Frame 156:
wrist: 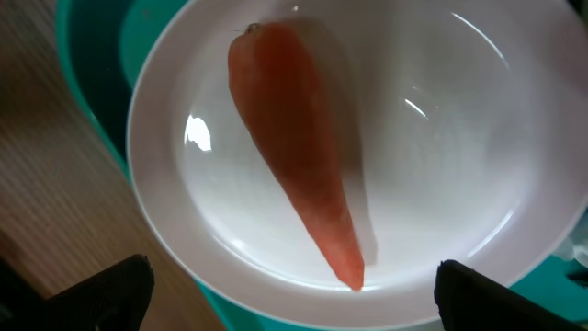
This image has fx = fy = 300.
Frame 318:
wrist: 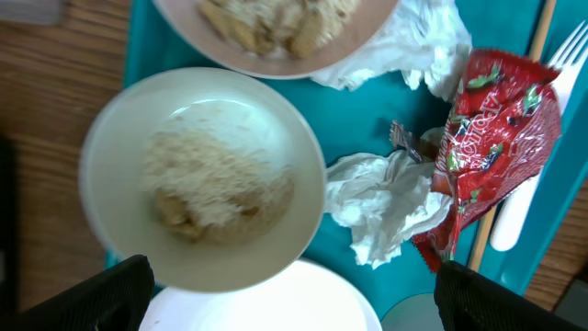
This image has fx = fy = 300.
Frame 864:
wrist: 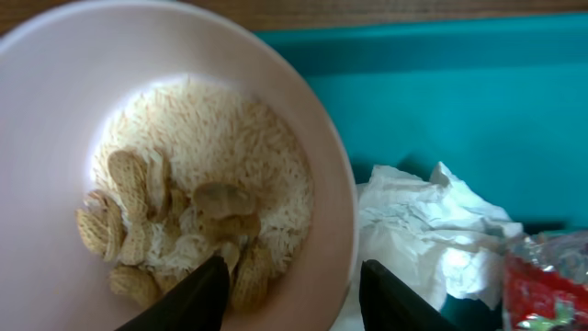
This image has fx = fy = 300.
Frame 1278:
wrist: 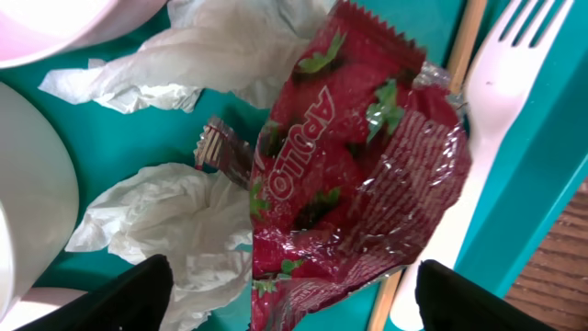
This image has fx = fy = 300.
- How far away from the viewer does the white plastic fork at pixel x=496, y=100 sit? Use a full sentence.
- The estimated depth of the white plastic fork at pixel x=496, y=100 from the camera is 113 mm.
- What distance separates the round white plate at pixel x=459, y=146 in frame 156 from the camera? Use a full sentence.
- Seen from the camera, the round white plate at pixel x=459, y=146 in frame 156 lies at a depth of 130 mm.
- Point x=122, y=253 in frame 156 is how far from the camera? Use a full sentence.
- The distance between the lens and point x=122, y=253 in frame 156 is 193 mm.
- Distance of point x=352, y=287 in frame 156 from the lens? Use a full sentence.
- Point x=352, y=287 in frame 156 sits 157 mm from the camera.
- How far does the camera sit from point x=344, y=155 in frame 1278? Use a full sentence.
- In camera coordinates, point x=344, y=155 in frame 1278 has a depth of 75 mm.
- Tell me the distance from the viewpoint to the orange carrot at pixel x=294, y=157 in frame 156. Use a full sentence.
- From where the picture was taken, the orange carrot at pixel x=294, y=157 in frame 156 is about 115 mm away.
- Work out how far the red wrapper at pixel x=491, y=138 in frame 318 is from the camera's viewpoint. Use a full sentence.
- The distance between the lens and the red wrapper at pixel x=491, y=138 in frame 318 is 152 mm.
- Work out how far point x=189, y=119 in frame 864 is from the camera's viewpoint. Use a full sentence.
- The scene depth at point x=189, y=119 in frame 864 is 116 mm.
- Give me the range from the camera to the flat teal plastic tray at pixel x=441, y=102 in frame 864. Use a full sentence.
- The flat teal plastic tray at pixel x=441, y=102 in frame 864 lies at roughly 118 mm from the camera.
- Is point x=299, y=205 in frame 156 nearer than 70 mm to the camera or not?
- No.
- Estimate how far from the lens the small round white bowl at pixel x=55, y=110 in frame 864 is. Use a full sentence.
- From where the picture was taken, the small round white bowl at pixel x=55, y=110 in frame 864 is about 100 mm away.
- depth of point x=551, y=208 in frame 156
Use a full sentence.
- Along the camera's viewing axis, point x=551, y=208 in frame 156 is 122 mm out.
